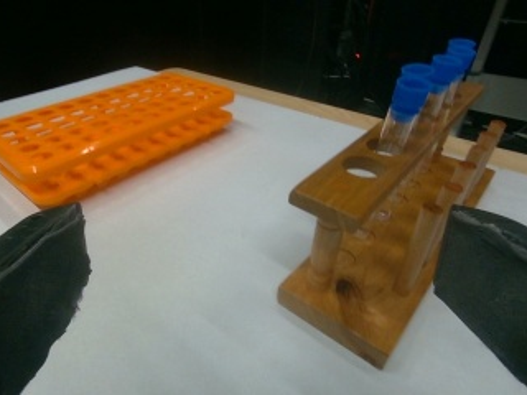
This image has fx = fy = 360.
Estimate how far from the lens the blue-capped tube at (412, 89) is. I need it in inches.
7.0in
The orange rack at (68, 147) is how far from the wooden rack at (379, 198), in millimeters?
253mm
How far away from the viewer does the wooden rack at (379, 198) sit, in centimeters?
16.9cm
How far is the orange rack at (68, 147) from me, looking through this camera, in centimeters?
30.8cm
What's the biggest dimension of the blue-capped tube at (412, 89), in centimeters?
4.1cm
